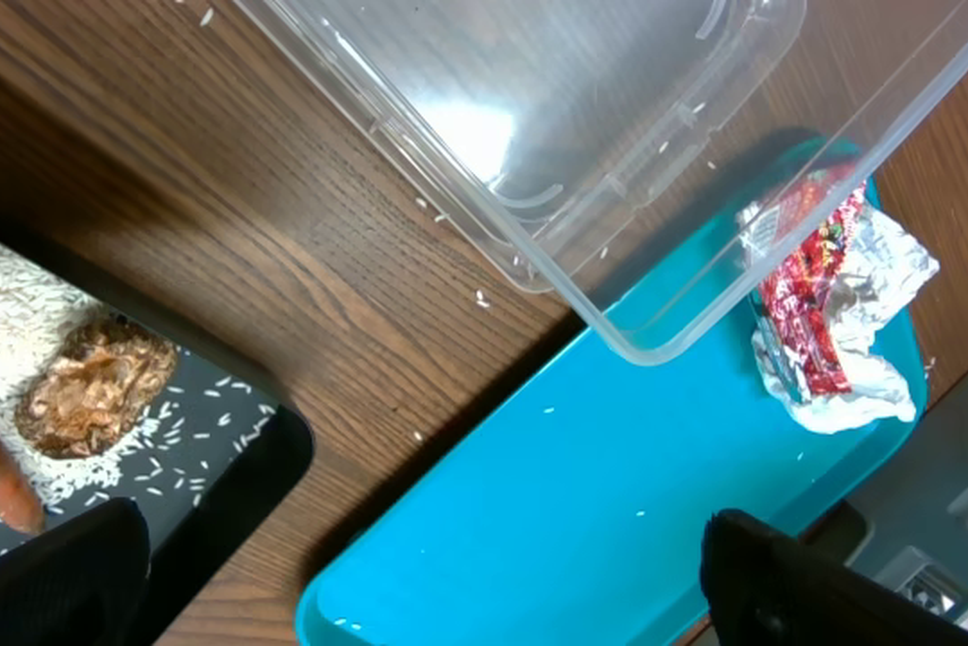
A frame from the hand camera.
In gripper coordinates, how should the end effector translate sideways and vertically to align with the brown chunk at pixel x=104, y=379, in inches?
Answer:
left by 4.7, down by 1.7
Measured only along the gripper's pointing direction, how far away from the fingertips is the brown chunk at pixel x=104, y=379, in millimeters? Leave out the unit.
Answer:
115
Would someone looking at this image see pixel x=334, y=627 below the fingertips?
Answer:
yes
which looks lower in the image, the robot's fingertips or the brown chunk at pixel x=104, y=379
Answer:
the robot's fingertips
